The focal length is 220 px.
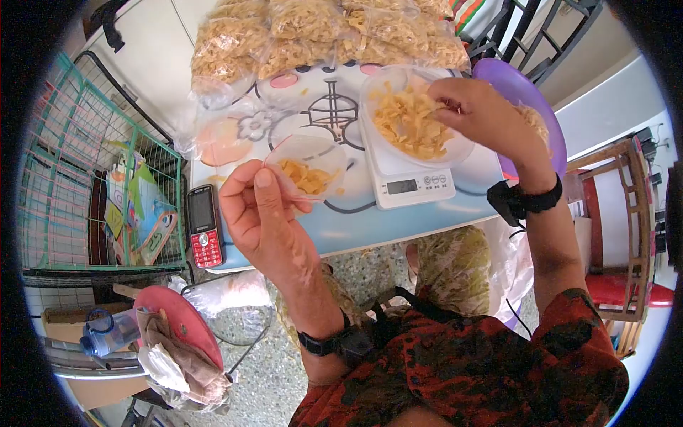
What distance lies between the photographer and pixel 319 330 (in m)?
0.231

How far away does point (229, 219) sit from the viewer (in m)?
0.176

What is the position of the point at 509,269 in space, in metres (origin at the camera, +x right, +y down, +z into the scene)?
(0.329, 0.116, 0.354)

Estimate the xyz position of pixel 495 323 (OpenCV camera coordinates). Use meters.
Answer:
(0.212, 0.160, 0.239)

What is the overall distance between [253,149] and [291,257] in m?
0.221

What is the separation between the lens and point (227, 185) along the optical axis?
16.9 centimetres

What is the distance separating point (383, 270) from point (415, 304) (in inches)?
15.72

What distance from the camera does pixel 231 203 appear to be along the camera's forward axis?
0.582 ft

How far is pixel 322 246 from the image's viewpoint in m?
0.314

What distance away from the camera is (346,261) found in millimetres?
821

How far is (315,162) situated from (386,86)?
0.506 feet

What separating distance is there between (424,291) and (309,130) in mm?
381

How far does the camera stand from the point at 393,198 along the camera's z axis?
1.029 ft

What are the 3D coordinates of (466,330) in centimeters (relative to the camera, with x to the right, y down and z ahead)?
(16.7, 16.7, 25.0)

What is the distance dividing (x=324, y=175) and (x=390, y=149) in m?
0.089

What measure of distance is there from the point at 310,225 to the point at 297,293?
0.124 metres

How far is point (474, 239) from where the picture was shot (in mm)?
352

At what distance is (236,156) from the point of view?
308 millimetres
